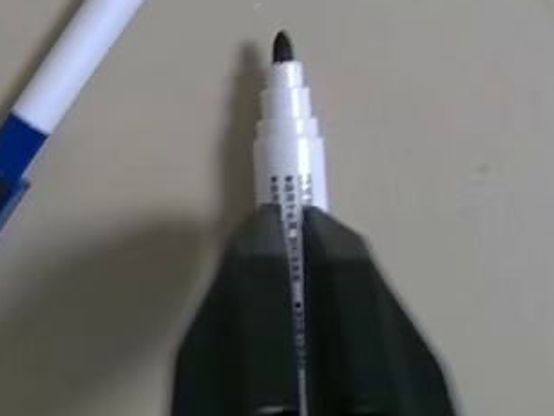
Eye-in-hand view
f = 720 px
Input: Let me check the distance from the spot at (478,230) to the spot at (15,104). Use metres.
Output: 0.097 m
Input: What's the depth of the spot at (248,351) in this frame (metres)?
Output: 0.088 m
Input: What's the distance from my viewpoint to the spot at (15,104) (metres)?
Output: 0.137 m
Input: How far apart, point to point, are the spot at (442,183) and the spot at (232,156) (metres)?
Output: 0.043 m
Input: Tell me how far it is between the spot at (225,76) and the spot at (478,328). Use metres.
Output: 0.074 m
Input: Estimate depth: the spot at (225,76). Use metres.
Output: 0.143 m
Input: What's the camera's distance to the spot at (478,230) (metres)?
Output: 0.150 m
